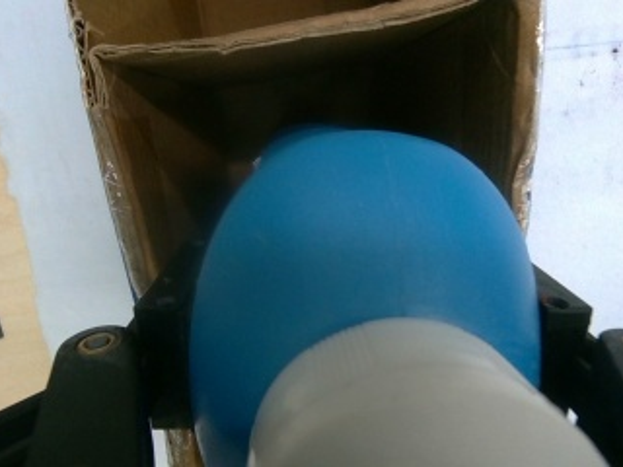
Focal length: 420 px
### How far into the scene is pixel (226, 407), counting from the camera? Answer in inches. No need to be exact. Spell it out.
Three inches

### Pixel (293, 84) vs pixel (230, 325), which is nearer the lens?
Pixel (230, 325)

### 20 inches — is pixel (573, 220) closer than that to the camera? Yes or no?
Yes

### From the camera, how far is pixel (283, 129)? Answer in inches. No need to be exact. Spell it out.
Ten inches

